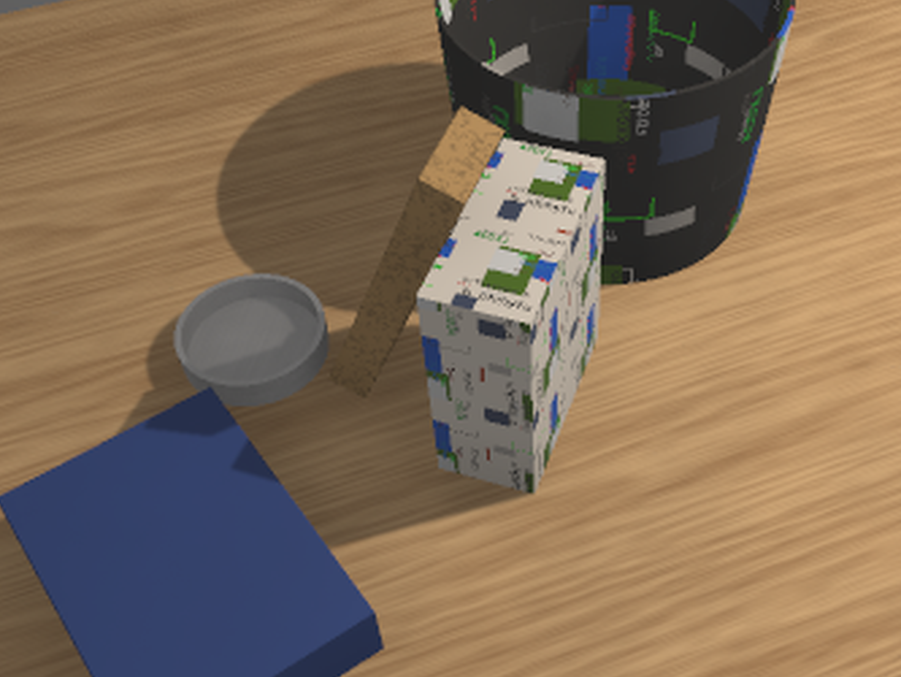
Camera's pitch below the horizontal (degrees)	49
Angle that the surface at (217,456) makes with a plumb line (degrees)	90
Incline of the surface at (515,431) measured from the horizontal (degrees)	90
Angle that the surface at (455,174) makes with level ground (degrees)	23
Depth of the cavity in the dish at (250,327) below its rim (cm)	1.4
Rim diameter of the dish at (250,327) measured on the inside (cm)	6.9
